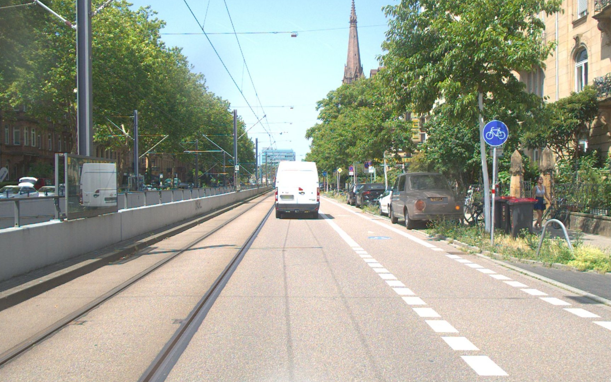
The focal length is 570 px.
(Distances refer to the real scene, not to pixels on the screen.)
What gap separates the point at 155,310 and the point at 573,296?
5.91m

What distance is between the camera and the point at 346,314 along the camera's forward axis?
704cm

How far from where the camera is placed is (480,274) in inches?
411

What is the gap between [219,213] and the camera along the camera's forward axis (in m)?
29.2

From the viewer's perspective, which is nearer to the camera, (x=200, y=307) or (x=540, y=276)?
(x=200, y=307)

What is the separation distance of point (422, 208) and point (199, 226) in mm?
8483

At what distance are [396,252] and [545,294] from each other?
5316 millimetres

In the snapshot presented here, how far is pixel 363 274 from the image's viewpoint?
33.2ft

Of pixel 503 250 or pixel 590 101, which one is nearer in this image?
pixel 503 250

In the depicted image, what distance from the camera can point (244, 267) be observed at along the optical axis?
10.9 metres

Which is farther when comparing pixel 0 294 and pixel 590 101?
pixel 590 101

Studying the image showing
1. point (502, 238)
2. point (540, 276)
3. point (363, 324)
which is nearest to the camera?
point (363, 324)

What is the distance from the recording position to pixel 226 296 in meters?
8.01

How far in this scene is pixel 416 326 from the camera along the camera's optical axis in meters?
6.54

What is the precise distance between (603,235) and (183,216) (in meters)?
14.3

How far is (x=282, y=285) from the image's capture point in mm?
8995

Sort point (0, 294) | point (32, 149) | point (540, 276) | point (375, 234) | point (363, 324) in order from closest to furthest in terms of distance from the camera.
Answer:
point (363, 324)
point (0, 294)
point (540, 276)
point (375, 234)
point (32, 149)

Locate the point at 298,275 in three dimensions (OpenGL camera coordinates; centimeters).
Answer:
(-12, -141, -1000)

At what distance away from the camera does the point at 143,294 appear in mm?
8187

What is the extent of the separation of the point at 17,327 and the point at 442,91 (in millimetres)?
10908

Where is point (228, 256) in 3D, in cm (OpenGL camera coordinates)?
(-168, -138, -1252)

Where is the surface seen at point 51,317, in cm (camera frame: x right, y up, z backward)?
(-302, -144, -679)

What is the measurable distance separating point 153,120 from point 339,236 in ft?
181
